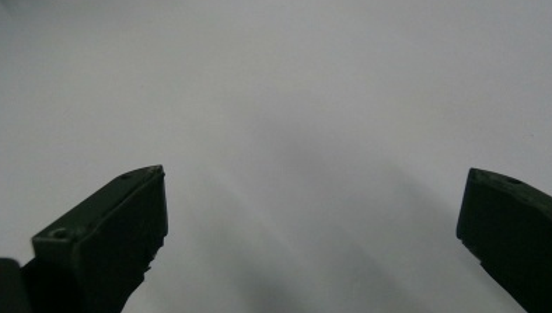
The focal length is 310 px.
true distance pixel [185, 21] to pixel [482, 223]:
0.23 m
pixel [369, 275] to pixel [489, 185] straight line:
0.06 m
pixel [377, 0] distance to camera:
0.23 m
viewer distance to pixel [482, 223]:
0.08 m
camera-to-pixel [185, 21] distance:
0.23 m
